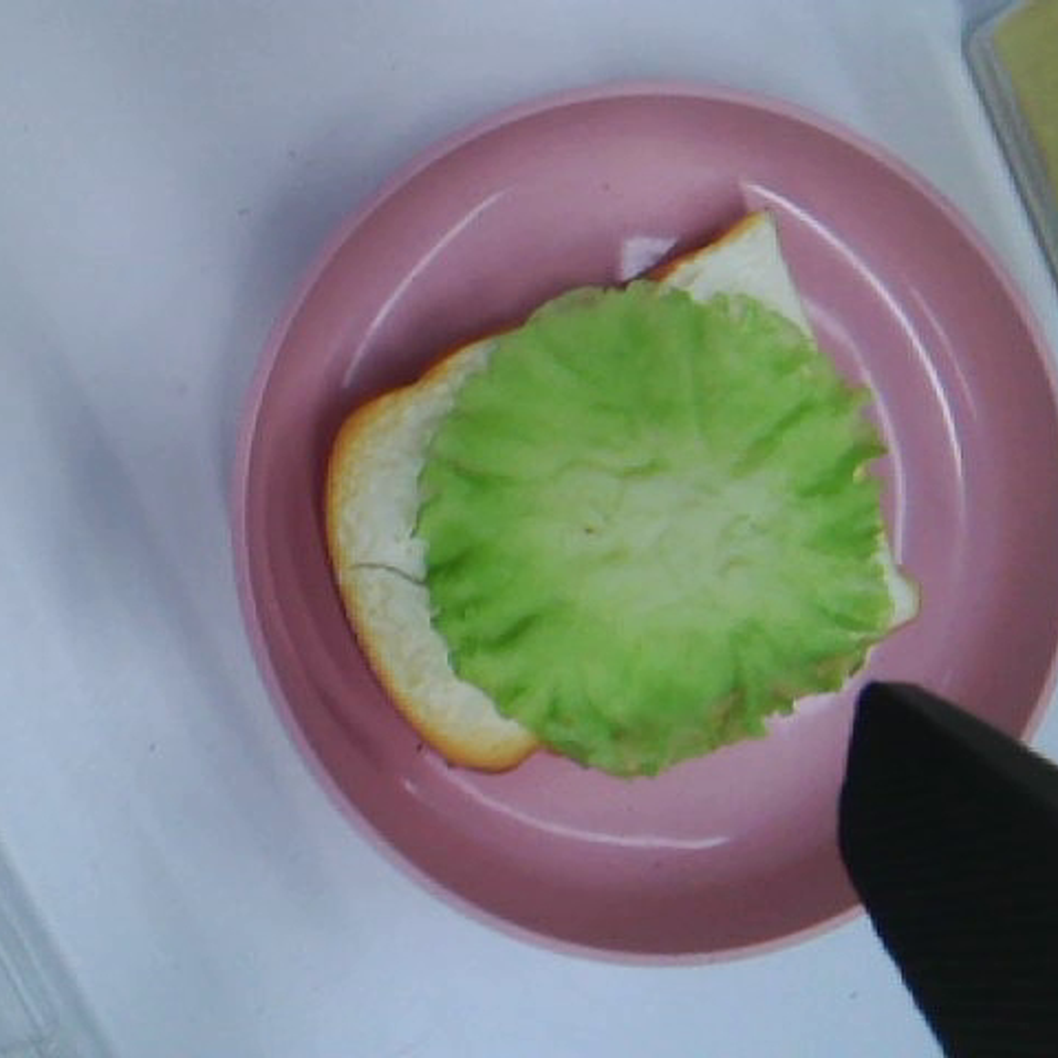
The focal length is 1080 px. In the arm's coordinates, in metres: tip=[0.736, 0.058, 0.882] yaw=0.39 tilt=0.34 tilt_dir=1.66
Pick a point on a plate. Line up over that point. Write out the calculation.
Plate: pixel (704, 860)
Spot straight below the gripper: (335, 591)
Error right in the image ~ 0.095 m
Error up in the image ~ -0.071 m
Image right, in the arm's axes = (cos(yaw), sin(yaw)) = (cos(0.39), sin(0.39)) = (0.925, 0.380)
Image up, in the arm's axes = (-sin(yaw), cos(yaw)) = (-0.380, 0.925)
Move = error right * image right + error up * image up = 0.095 * (0.925, 0.380) + (-0.071) * (-0.380, 0.925) = (0.115, -0.030) m
Goal = tip + move = (0.736, 0.058) + (0.115, -0.030) = (0.851, 0.028) m
Length of the move = sqrt(0.115**2 + (-0.030)**2) = 0.119 m
Already lined up (within 0.02 m)? 0.119 >= 0.02, so no
